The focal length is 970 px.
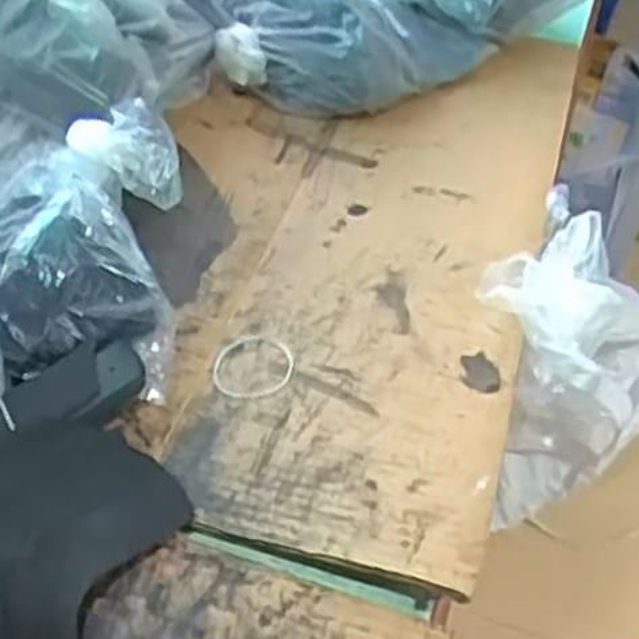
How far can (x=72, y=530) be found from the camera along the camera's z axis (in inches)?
20.35

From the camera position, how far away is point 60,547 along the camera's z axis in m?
0.508

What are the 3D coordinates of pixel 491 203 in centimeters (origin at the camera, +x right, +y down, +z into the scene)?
(13.6, -9.3, 78.3)

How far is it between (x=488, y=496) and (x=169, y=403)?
20.1 centimetres

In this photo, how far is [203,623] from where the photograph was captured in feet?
1.663

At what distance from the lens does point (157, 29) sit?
78.4 centimetres

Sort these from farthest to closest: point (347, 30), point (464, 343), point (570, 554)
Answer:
point (570, 554), point (347, 30), point (464, 343)

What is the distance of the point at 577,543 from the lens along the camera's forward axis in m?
1.452

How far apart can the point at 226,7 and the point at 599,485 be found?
3.102 feet

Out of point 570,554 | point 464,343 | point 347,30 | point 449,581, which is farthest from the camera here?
point 570,554

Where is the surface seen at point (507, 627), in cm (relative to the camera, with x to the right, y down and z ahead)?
(26.0, 42.8, 136.4)

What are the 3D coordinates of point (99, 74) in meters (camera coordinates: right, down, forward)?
(-0.164, -0.181, 0.717)

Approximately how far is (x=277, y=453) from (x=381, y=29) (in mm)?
427

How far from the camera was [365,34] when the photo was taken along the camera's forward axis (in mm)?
816

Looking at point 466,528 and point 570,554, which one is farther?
point 570,554

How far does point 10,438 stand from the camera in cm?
53.3

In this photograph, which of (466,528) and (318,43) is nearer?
(466,528)

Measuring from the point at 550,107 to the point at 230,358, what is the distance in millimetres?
421

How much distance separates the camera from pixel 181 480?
562 mm

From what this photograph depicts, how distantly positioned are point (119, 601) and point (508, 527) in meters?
1.024

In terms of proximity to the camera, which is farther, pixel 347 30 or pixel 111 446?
pixel 347 30

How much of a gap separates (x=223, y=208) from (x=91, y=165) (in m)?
0.129

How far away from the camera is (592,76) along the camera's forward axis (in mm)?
2016
